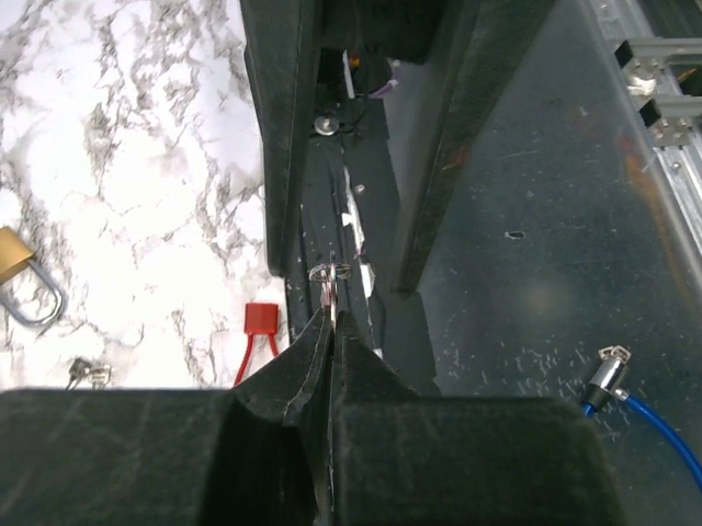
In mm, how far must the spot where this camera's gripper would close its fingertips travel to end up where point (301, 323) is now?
318

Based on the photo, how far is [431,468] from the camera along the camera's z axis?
0.097 ft

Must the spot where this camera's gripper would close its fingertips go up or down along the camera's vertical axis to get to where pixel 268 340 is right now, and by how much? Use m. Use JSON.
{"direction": "down", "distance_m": 0.056}

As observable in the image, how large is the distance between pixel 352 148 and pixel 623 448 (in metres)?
0.455

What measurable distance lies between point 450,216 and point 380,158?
0.374 ft

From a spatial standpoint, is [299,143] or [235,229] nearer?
[299,143]

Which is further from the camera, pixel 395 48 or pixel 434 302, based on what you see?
pixel 434 302

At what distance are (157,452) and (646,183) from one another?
69.6 centimetres

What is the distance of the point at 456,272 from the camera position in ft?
1.634

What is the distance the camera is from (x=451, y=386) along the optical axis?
45.2 cm

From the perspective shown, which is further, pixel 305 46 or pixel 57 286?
pixel 57 286

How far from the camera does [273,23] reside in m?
0.086

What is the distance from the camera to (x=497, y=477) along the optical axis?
0.096ft

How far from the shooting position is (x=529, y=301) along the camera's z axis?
19.54 inches

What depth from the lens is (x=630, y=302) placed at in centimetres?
51.1

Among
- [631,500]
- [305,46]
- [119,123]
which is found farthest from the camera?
[119,123]

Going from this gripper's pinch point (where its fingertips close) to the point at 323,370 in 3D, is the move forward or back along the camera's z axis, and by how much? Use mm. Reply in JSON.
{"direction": "back", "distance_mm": 55}

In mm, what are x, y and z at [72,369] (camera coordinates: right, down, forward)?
(-272, 98, 411)

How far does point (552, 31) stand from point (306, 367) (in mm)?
756

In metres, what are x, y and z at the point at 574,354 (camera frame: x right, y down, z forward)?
(0.248, 0.097, 0.480)

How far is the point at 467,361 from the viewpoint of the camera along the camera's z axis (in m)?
0.464

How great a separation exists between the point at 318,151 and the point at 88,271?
0.291 metres

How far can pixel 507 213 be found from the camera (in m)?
0.535

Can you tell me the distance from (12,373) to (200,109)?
0.353 meters

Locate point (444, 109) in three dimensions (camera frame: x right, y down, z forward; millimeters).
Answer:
(20, -35, 94)

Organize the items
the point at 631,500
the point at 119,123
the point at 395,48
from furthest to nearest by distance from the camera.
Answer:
1. the point at 119,123
2. the point at 631,500
3. the point at 395,48

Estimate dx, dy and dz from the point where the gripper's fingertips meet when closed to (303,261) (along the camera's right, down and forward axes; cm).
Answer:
(-5.1, -2.7, 33.6)
